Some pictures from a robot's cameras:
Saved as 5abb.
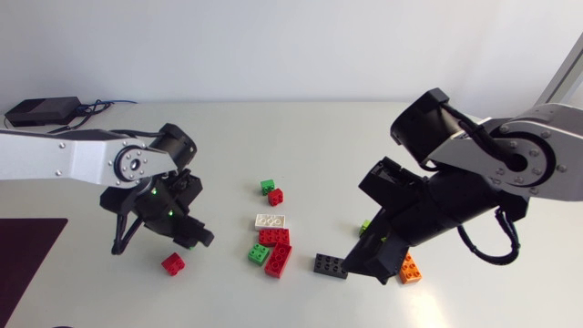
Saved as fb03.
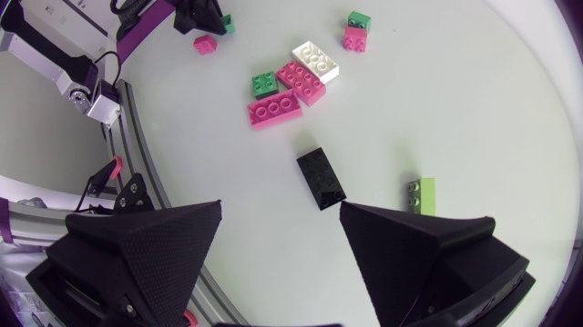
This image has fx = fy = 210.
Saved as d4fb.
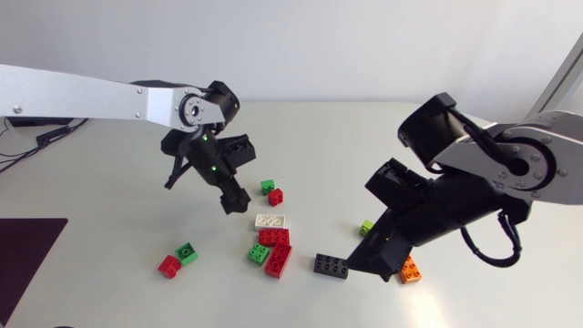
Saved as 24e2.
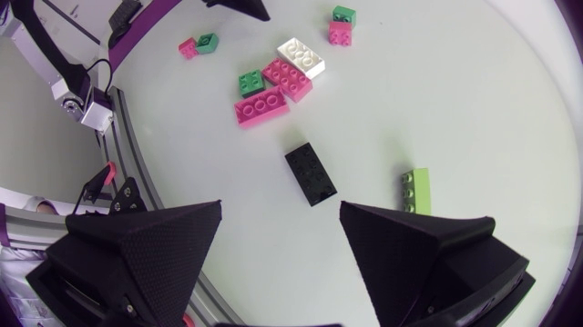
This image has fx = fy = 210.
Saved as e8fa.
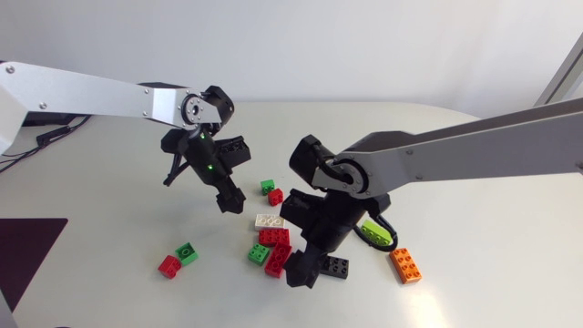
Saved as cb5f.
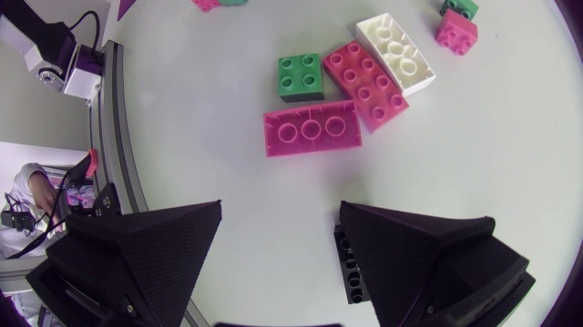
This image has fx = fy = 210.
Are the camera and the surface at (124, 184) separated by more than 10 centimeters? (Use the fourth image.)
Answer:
yep
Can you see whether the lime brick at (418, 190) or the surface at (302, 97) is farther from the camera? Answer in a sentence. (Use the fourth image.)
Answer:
Checking the lime brick at (418, 190) against the surface at (302, 97), the farther from the camera turns out to be the surface at (302, 97).
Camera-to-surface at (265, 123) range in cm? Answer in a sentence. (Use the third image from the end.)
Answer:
The camera sees the surface at (265, 123) at a depth of 26.3 centimeters.
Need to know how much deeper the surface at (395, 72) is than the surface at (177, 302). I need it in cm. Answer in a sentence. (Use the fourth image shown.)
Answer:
Relative to the camera, the surface at (395, 72) is deeper than the surface at (177, 302) by 17.7 centimeters.
